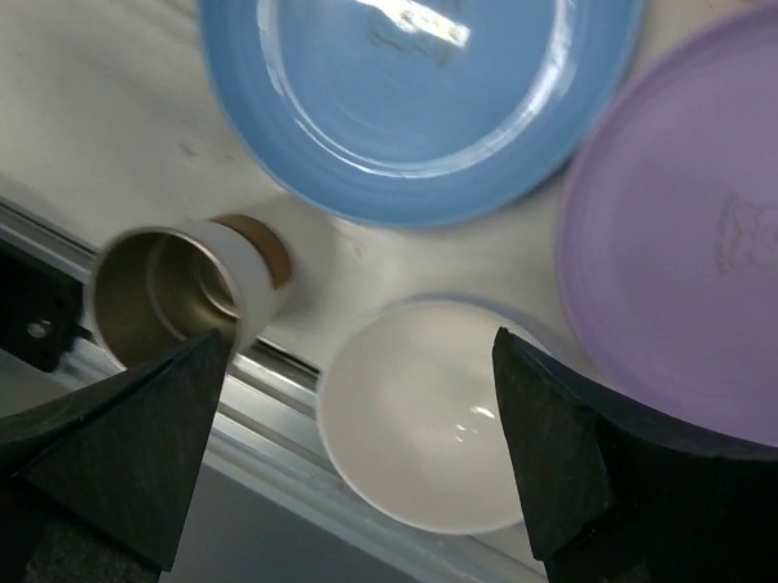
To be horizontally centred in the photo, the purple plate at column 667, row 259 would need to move left.
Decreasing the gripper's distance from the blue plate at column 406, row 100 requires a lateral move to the right.
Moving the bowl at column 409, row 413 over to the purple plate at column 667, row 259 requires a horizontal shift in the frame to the right.
